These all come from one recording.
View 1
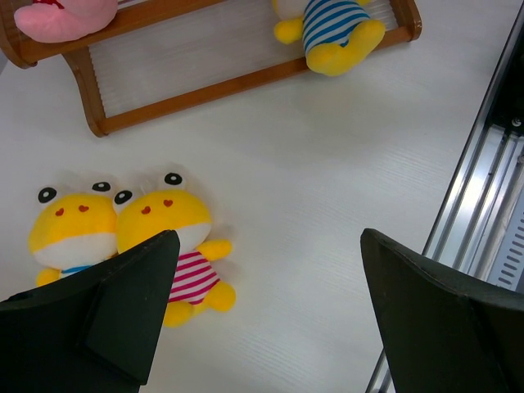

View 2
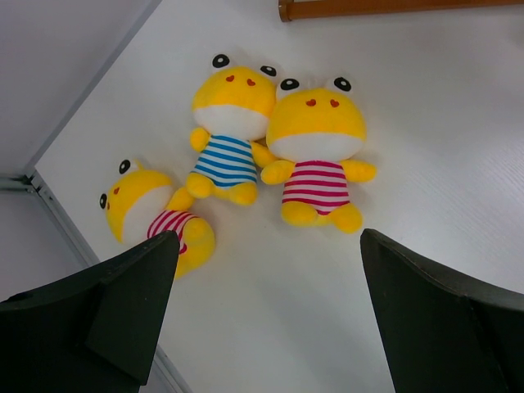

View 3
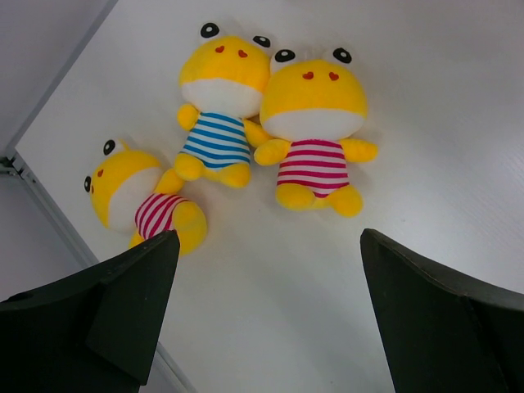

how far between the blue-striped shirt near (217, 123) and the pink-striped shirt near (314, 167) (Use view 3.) The 3D distance between the blue-striped shirt near (217, 123) and the pink-striped shirt near (314, 167) comes to 131 millimeters.
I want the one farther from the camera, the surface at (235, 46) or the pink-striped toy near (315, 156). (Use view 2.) Given the surface at (235, 46) and the pink-striped toy near (315, 156), the farther one from the lens is the surface at (235, 46).
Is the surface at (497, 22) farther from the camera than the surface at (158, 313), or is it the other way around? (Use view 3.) Given the surface at (497, 22) and the surface at (158, 313), the farther one from the lens is the surface at (497, 22).
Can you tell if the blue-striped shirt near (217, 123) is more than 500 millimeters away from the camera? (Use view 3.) No
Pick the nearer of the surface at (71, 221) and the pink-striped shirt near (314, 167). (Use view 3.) Weighing the surface at (71, 221) against the pink-striped shirt near (314, 167) for camera distance, the nearer is the pink-striped shirt near (314, 167).
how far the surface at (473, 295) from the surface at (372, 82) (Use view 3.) distance from the surface at (473, 295) to the surface at (372, 82) is roughly 371 millimeters
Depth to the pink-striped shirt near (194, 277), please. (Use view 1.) The distance from the camera to the pink-striped shirt near (194, 277) is 397 millimeters.
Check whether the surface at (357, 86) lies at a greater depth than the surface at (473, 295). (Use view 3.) Yes
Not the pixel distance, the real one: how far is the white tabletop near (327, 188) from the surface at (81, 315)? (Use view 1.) The white tabletop near (327, 188) and the surface at (81, 315) are 410 millimeters apart.
